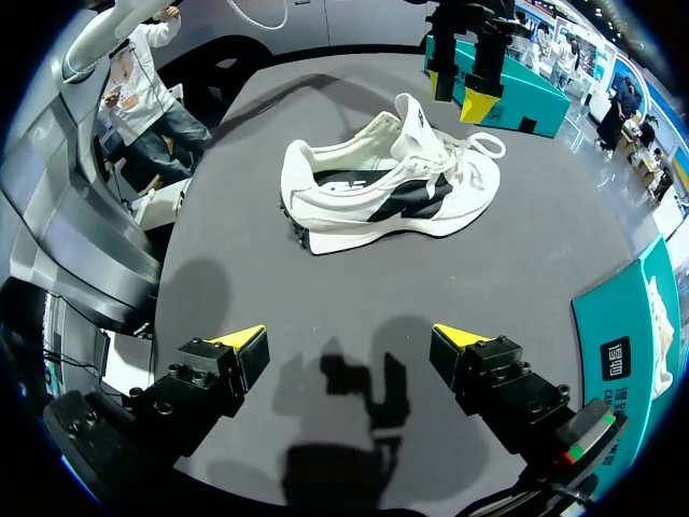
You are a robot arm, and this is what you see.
Which one is less deep in the scene, the spot at pixel (x=447, y=313) or the spot at pixel (x=421, y=419)? -> the spot at pixel (x=421, y=419)
i need the depth for the spot at pixel (x=300, y=331)
[cm] -> 23 cm
From where this photo was taken, how far away is the spot at pixel (x=458, y=129)? [cm] -> 38 cm
Which has the larger distance to the camera, the spot at pixel (x=275, y=147) or the spot at pixel (x=463, y=148)? -> the spot at pixel (x=275, y=147)
The spot at pixel (x=349, y=98) is how far from the camera? [cm] -> 46 cm
